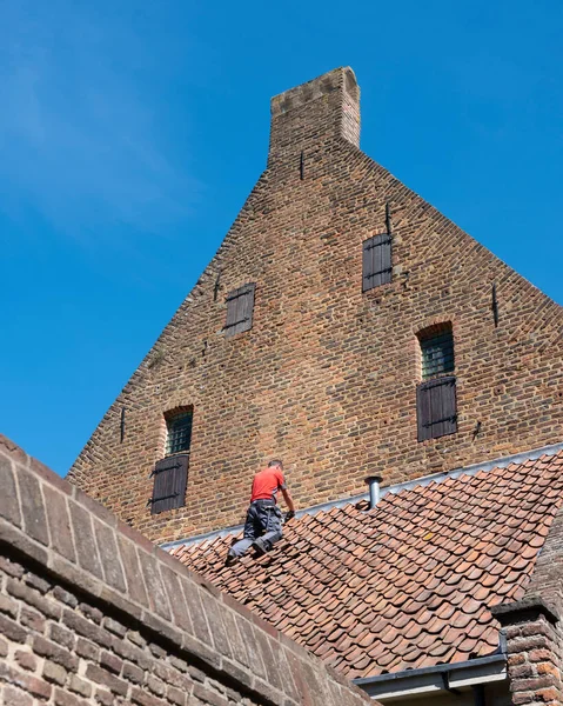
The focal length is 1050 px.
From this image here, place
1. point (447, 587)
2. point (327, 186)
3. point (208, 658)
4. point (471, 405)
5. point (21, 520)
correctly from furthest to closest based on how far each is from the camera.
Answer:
point (327, 186)
point (471, 405)
point (447, 587)
point (208, 658)
point (21, 520)

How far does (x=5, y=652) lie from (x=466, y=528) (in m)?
7.58

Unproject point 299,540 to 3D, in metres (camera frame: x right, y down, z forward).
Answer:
(0.22, 2.37, 13.26)

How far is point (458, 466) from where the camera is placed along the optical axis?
1396 centimetres

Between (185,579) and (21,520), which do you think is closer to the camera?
(21,520)

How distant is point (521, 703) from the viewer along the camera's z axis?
818 centimetres

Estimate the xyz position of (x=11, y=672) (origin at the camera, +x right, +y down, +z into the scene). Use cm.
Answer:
(-119, 140, 460)

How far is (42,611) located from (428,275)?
11809mm

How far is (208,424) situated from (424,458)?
4.40 meters

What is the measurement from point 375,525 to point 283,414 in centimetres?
393

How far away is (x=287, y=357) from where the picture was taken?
666 inches

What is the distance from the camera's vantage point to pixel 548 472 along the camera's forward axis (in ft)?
40.0

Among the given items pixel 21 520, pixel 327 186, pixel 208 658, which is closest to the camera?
pixel 21 520

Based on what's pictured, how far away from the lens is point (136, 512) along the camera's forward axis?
1744 centimetres

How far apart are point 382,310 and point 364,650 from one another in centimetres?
734

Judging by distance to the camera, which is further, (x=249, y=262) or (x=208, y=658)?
(x=249, y=262)

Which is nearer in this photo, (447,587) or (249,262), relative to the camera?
(447,587)

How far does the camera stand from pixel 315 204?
59.3 feet

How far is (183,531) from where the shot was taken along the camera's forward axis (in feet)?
54.2

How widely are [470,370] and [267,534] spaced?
3.79m

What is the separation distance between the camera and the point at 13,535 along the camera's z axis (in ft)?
15.3

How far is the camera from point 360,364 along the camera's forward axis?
626 inches

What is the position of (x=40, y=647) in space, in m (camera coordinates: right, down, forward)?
(-1.09, 1.34, 4.76)
